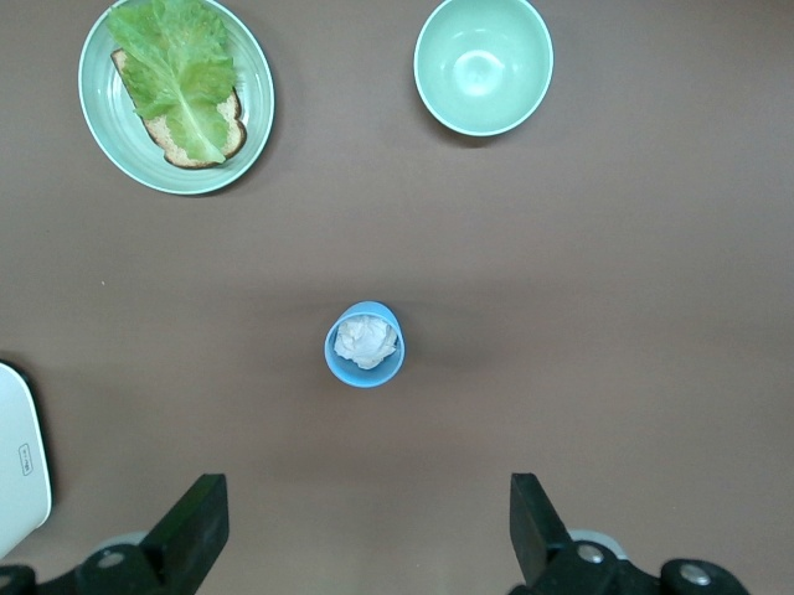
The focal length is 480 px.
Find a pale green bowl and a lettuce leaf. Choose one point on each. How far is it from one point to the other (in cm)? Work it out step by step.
Pale green bowl: at (484, 56), depth ≈ 50.0 cm
Lettuce leaf: at (178, 74), depth ≈ 47.7 cm
Offset across the image ≈ 31.2 cm
Depth offset = 50.0 − 47.7 = 2.3 cm
Total distance = √(offset across the image² + depth offset²) = √(31.2² + 2.3²) = 31.3 cm
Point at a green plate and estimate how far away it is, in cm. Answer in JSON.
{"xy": [117, 129], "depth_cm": 50.8}
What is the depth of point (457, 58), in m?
0.50
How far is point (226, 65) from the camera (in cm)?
48.6
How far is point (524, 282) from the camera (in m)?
0.56
